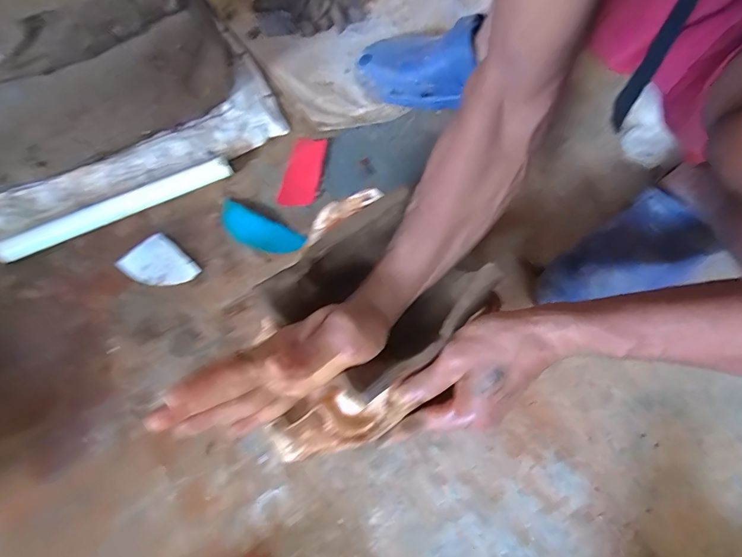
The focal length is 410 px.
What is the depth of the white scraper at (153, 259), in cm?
46.9
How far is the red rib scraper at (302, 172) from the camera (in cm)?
52.7
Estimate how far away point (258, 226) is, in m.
0.483
